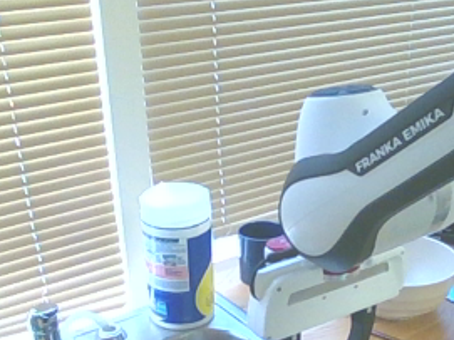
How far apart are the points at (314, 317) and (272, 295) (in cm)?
7.0
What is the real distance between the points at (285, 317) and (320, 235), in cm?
18.2
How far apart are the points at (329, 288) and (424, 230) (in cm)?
16.1
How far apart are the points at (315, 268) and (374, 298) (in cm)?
10.6
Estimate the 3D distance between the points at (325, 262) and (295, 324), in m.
0.17
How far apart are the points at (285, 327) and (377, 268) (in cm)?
13.2
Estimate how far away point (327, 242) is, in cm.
53.3
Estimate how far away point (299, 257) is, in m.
0.69
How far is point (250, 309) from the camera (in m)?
0.70
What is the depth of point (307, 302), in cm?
70.3
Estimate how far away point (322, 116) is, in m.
0.62
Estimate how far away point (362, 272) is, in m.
0.73
